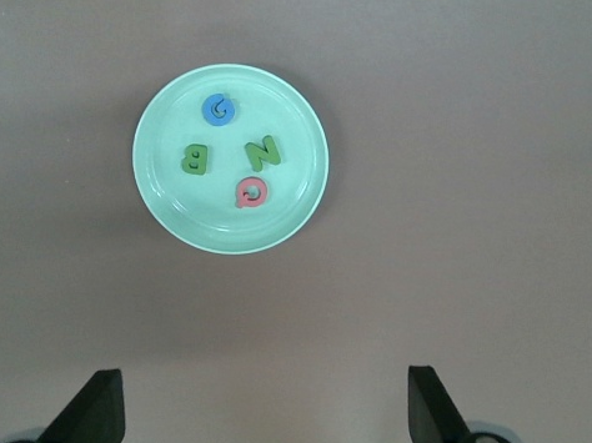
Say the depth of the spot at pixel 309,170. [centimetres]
51.1
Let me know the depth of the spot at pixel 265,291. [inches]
22.3
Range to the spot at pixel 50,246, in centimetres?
54.1
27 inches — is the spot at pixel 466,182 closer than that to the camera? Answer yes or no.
yes
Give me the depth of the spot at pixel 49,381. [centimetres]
60.4
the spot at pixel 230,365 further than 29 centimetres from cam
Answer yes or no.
yes
